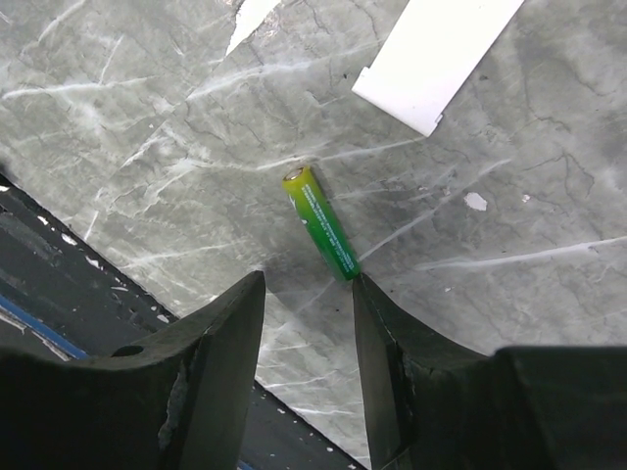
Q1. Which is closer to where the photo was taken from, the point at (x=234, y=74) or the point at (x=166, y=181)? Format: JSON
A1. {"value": "point at (x=234, y=74)"}

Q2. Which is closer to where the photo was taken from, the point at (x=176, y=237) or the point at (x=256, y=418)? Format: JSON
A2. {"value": "point at (x=176, y=237)"}

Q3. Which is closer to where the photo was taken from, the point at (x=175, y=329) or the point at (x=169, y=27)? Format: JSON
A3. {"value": "point at (x=175, y=329)"}

